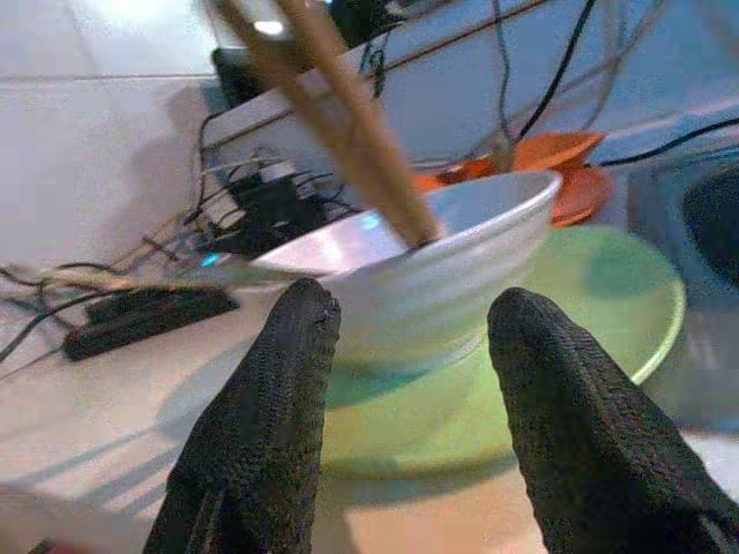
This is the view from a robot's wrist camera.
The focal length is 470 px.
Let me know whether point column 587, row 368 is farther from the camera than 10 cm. no
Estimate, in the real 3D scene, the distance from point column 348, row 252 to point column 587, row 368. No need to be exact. 23 cm
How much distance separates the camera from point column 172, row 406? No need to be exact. 30 cm
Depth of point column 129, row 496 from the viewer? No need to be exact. 22 cm
